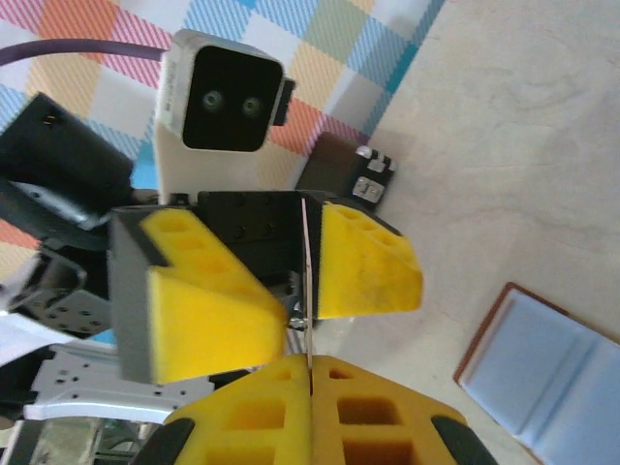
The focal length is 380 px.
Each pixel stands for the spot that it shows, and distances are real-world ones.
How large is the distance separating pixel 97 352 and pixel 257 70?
42.2 centimetres

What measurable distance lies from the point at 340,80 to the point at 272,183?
22.2cm

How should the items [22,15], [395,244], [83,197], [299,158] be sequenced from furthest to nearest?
[299,158] > [22,15] > [83,197] > [395,244]

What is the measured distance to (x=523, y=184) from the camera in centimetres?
35.3

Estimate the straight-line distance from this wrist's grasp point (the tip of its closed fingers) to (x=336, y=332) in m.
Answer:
0.47

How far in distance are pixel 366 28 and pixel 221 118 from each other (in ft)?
1.92

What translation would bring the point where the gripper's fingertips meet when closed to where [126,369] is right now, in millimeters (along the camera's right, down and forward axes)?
(-59, 9, 29)

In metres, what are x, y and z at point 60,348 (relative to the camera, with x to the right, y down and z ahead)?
(-0.279, 0.130, 0.429)

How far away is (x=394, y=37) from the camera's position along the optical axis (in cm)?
66.4

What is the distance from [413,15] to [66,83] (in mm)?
575

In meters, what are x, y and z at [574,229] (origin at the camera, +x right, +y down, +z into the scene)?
(0.213, -0.004, 0.297)

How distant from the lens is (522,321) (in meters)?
0.31

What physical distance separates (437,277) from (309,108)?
1.334 ft

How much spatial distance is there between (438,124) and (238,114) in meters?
0.40

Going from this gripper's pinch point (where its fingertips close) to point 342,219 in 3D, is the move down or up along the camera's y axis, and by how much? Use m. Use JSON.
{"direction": "up", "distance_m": 0.042}

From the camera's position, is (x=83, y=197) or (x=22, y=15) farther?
(x=22, y=15)

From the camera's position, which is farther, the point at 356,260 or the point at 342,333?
the point at 342,333

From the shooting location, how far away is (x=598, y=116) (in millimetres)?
311

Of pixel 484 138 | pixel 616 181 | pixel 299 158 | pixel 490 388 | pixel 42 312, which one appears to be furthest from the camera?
pixel 299 158

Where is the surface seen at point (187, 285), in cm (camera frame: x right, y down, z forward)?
(-3.1, 1.3, 9.9)

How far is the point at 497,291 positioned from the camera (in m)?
0.34

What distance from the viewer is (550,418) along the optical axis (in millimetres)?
263

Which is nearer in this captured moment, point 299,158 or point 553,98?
point 553,98

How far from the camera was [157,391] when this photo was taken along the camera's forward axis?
0.46 meters

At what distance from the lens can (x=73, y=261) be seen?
9.07 inches

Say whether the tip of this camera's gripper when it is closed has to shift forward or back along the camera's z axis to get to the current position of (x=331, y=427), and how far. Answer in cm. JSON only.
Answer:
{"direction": "back", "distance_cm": 3.3}

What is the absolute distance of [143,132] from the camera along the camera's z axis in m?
0.62
